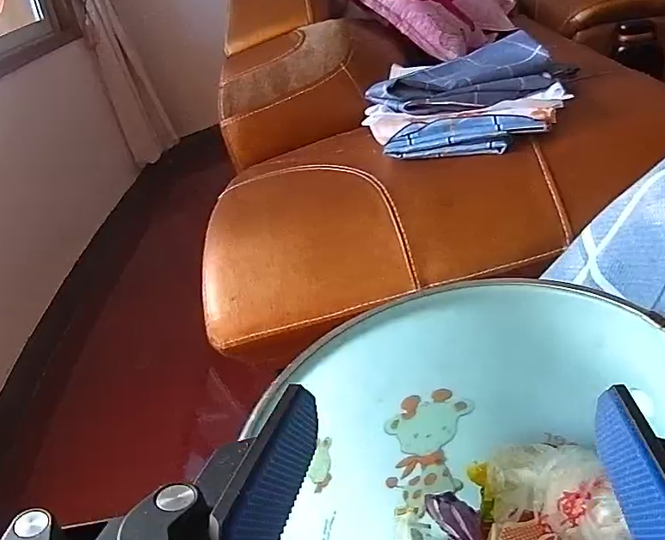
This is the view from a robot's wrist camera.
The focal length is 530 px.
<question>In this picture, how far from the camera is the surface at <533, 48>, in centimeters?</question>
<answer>It's 95.8 cm away.</answer>
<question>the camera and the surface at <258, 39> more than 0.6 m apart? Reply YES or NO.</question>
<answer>YES</answer>
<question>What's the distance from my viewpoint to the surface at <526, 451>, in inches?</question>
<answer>Roughly 12.2 in.</answer>
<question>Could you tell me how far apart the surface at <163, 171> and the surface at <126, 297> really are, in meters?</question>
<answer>I'd say 0.955 m.</answer>
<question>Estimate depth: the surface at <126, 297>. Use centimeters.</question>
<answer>It's 175.5 cm away.</answer>
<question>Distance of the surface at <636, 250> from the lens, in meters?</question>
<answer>It's about 0.299 m away.</answer>
